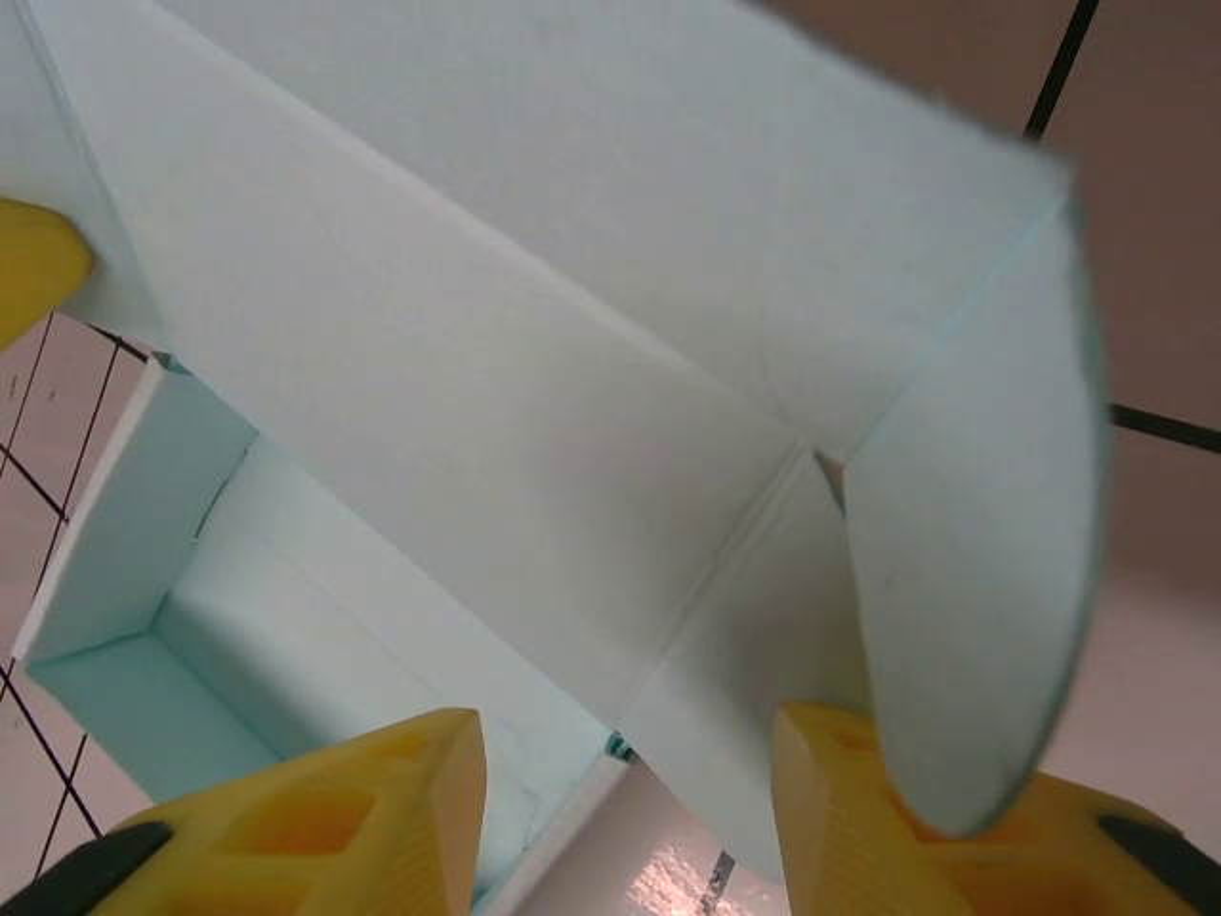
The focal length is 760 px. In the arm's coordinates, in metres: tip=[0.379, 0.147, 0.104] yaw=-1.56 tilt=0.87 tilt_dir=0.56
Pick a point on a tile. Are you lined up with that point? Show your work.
Tile: pixel (1138, 113)
Spot straight below the gripper: (842, 700)
Gap right in the image: about 0.073 m
Gap up in the image: about 0.116 m
Image right, in the arm's axes = (cos(yaw), sin(yaw)) = (cos(-1.56), sin(-1.56)) = (0.011, -1.000)
Image up, in the arm's axes = (-sin(yaw), cos(yaw)) = (1.000, 0.011)
Move = gap right * image right + gap up * image up = 0.073 * (0.011, -1.000) + 0.116 * (1.000, 0.011) = (0.117, -0.072) m
New position = tip + move = (0.379, 0.147) + (0.117, -0.072) = (0.496, 0.075) m
Length of the move = sqrt(0.117^2 + (-0.072)^2) = 0.137 m
Lined up (within 0.02 m)? 0.137 >= 0.02, so no
